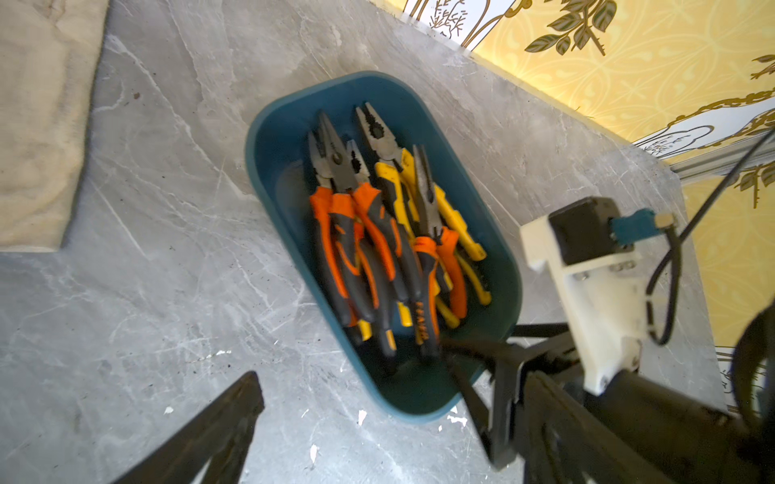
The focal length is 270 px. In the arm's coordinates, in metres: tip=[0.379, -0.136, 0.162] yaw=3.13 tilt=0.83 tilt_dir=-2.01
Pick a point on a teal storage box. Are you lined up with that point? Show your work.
Teal storage box: pixel (415, 385)
Where the gripper would land if it went straight down: (315, 344)
Offset right in the image ≈ 0.069 m
Offset up in the image ≈ -0.027 m
Image right, in the arm's axes = (cos(yaw), sin(yaw)) = (cos(3.13), sin(3.13)) = (-1.000, 0.012)
Image up, in the arm's axes = (-sin(yaw), cos(yaw)) = (-0.012, -1.000)
Move = offset right × image right + offset up × image up = 0.069 × (-1.000, 0.012) + (-0.027) × (-0.012, -1.000) = (-0.069, 0.028) m
Goal = tip + move = (0.379, -0.136) + (-0.069, 0.028) = (0.310, -0.108) m
Length of the move = √((-0.069)² + 0.028²) = 0.074 m
Lined up (within 0.02 m)? 0.074 ≥ 0.02, so no
